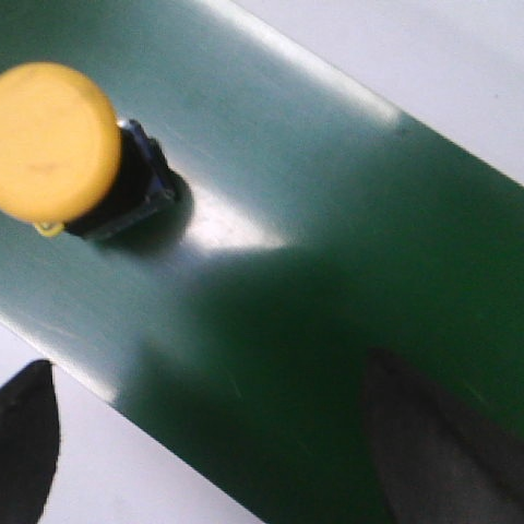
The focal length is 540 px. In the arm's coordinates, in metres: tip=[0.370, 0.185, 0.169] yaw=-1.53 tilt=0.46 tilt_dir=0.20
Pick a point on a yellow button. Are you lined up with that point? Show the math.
Yellow button: pixel (43, 131)
Where the gripper would land: (235, 358)
Gap right in the image: about -0.031 m
Gap up in the image: about 0.054 m
Image right, in the arm's axes = (cos(yaw), sin(yaw)) = (cos(-1.53), sin(-1.53)) = (0.041, -0.999)
Image up, in the arm's axes = (-sin(yaw), cos(yaw)) = (0.999, 0.041)
Move = gap right * image right + gap up * image up = -0.031 * (0.041, -0.999) + 0.054 * (0.999, 0.041) = (0.053, 0.033) m
Goal = tip + move = (0.370, 0.185) + (0.053, 0.033) = (0.423, 0.218) m
Length of the move = sqrt(0.053^2 + 0.033^2) = 0.062 m
Lined up (within 0.02 m)? 0.062 >= 0.02, so no
